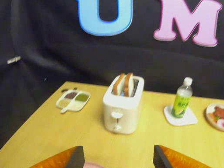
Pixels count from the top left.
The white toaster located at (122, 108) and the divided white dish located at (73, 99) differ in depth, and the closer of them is the white toaster.
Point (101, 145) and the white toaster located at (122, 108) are 18 cm apart.
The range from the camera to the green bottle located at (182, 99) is 51 cm.
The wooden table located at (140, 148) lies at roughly 45 cm from the camera.
